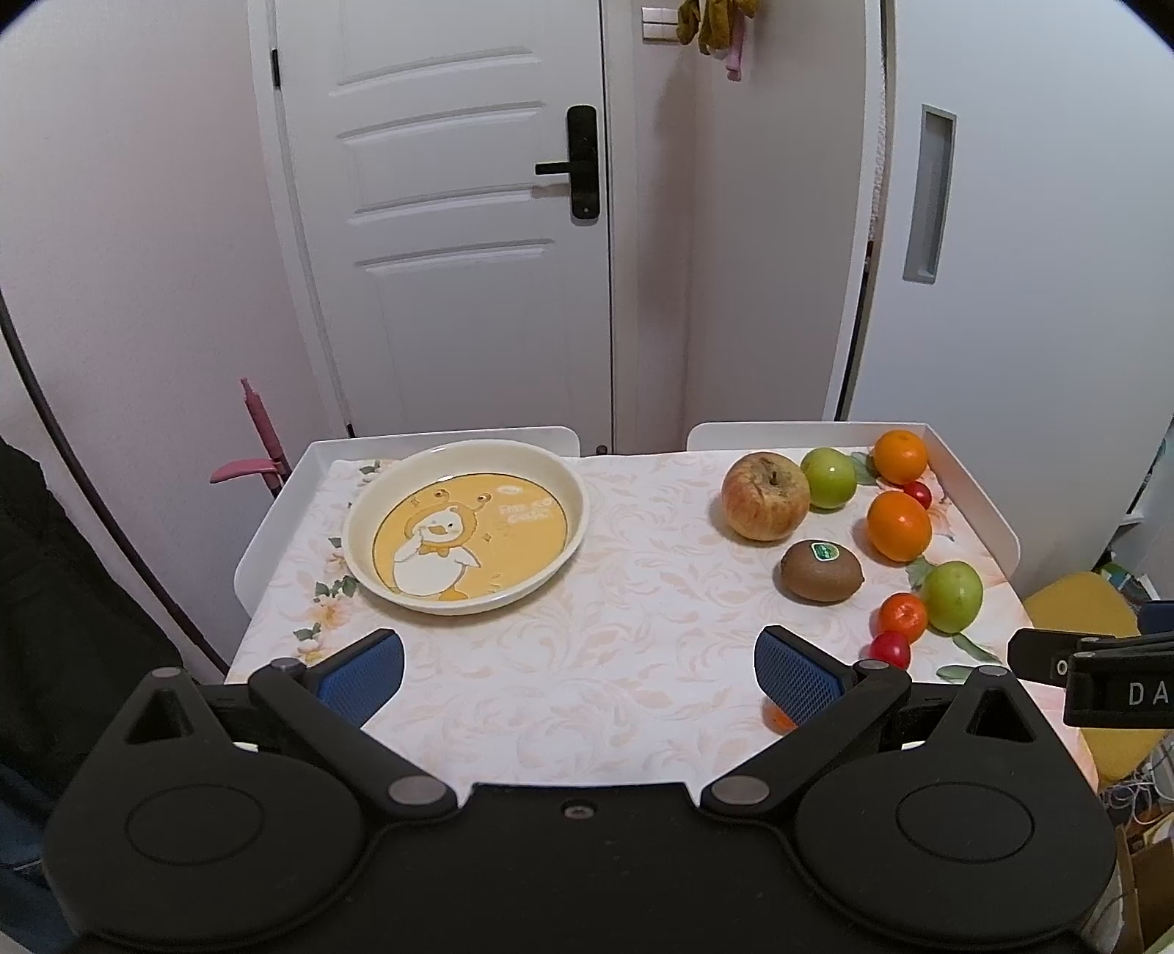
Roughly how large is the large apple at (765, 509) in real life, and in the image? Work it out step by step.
Real span ≈ 7.1 cm
Opposite edges: (765, 452), (765, 542)
Apparent span = 542 − 452 = 90 px
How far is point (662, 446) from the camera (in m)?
1.557
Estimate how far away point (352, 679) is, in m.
0.116
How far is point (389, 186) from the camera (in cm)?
106.3
